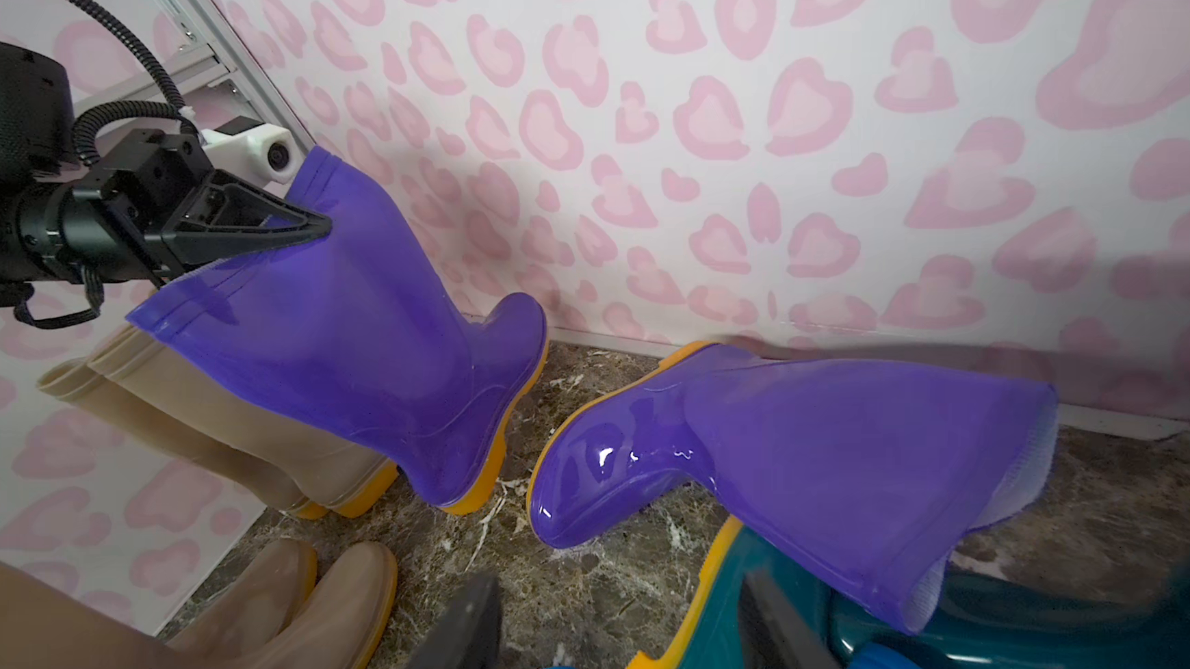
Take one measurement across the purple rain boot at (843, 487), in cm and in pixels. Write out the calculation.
True size ~ 29.9 cm
Edges: (547, 444), (1014, 513)
Size in the image = sqrt((1014 - 547)**2 + (513 - 444)**2) = 472 px
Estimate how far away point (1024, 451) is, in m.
0.220
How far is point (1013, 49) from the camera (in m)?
0.256
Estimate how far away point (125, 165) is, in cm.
26.0
